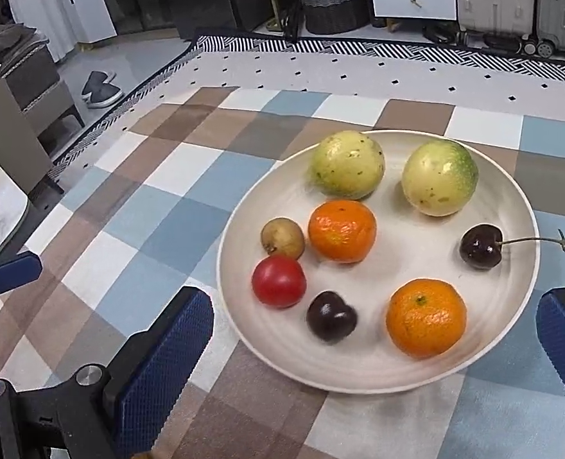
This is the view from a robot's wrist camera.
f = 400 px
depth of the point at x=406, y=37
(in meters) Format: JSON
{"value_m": 1.855}

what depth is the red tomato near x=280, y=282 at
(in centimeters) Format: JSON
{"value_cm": 28.1}

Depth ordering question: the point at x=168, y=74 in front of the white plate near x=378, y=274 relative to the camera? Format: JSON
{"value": false}

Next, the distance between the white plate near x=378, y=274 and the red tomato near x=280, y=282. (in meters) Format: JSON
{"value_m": 0.076}

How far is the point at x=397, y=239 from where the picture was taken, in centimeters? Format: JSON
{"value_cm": 30.9}

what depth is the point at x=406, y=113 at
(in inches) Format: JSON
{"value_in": 16.7}

